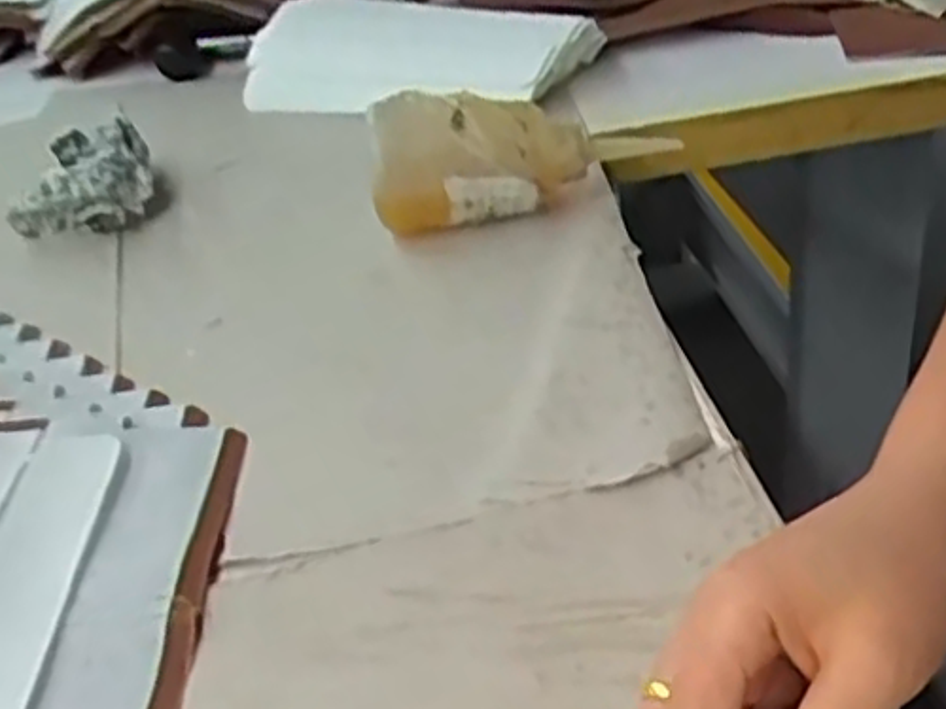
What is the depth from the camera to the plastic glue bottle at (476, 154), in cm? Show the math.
Opposite edges: (374, 168), (591, 161)
Real size across the view ≈ 11.3 cm
Size in the image = √((591 - 374)² + (168 - 161)²) = 217 px
Focal length ≈ 1080 px
Distance = focal length · real size / size in the image = 1080 · 11.3 / 217 = 56.2 cm
